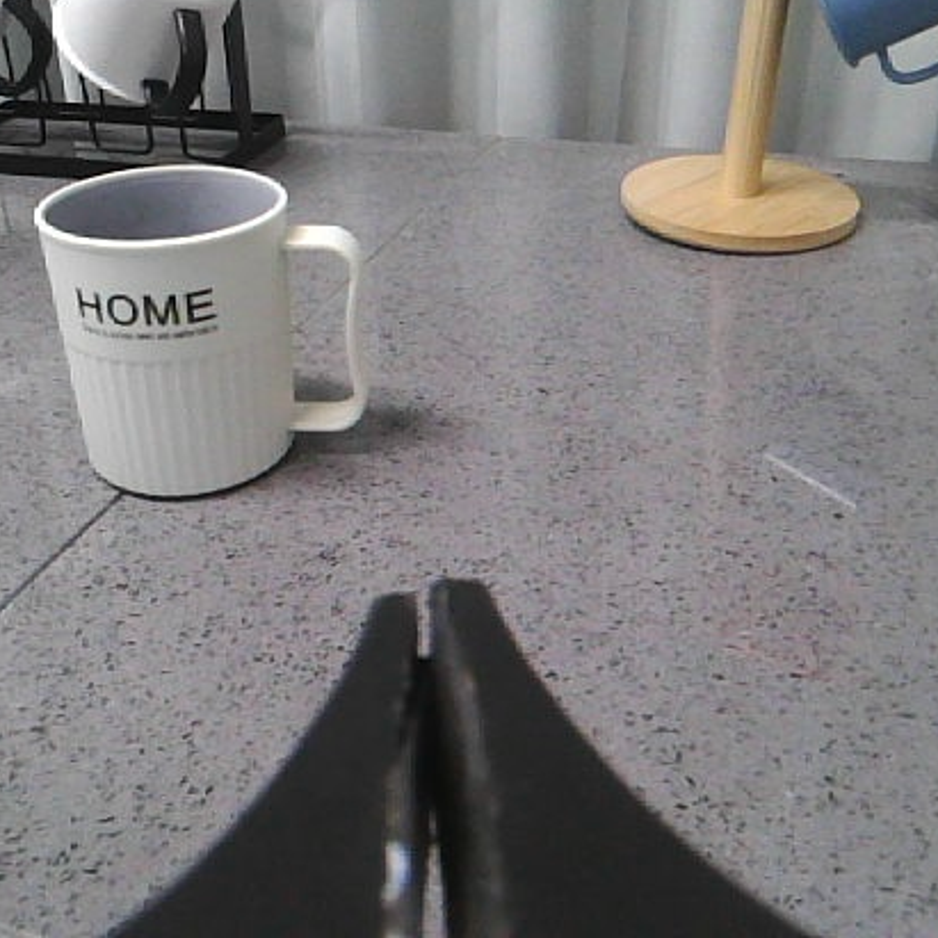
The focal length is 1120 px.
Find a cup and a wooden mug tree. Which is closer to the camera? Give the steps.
Cup: pixel (167, 254), depth ≈ 34.4 cm
Wooden mug tree: pixel (740, 201), depth ≈ 61.7 cm
Depths: 34.4 < 61.7
Closer: cup
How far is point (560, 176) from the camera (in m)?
0.704
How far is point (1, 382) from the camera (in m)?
0.478
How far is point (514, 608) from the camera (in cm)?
34.0
